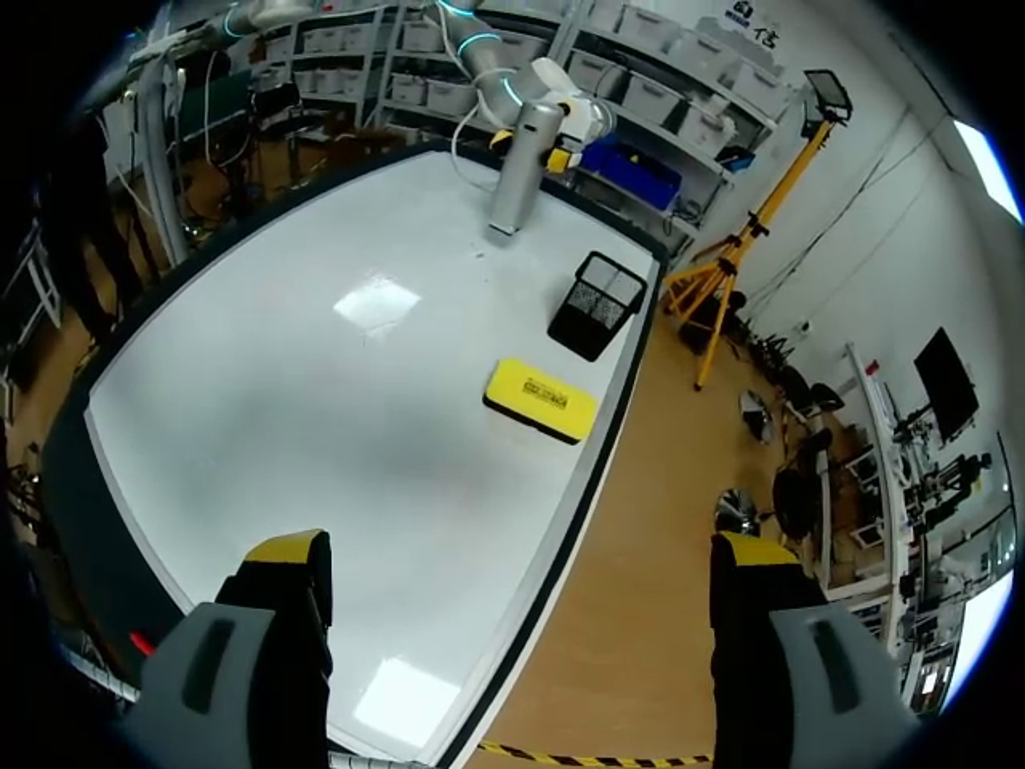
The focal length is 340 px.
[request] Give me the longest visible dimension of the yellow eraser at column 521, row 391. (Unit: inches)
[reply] 4.3 in
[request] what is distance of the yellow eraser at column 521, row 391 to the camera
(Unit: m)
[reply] 0.328 m
